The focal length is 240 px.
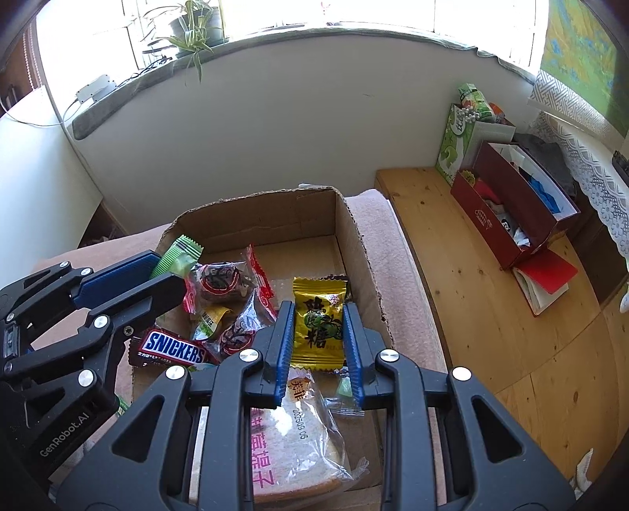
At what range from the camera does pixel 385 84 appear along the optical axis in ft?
1.635

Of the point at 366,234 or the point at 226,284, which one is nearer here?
the point at 226,284

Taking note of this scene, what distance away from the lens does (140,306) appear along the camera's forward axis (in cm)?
8.3

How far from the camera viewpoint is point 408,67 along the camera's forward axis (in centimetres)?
45.6

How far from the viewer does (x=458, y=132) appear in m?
0.547

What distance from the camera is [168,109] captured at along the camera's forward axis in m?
0.455

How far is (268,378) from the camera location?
7.1 centimetres

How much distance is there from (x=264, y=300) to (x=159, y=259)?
94 millimetres

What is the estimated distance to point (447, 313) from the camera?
0.437 metres

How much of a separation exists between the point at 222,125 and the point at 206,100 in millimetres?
82

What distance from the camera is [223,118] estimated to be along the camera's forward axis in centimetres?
51.9

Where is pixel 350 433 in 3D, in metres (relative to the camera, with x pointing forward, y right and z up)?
(0.137, 0.025, -0.136)

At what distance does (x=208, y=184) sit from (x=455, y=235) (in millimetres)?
715

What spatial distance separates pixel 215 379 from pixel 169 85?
0.641 meters

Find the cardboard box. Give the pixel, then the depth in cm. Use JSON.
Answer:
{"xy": [354, 236], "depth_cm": 18.0}

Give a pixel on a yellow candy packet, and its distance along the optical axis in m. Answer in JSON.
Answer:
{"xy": [317, 326], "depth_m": 0.112}

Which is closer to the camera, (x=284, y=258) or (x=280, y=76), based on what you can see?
(x=284, y=258)

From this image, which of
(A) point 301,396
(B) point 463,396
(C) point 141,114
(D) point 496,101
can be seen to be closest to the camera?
(B) point 463,396

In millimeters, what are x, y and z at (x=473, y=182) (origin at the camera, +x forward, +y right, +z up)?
(553, 438, 181)
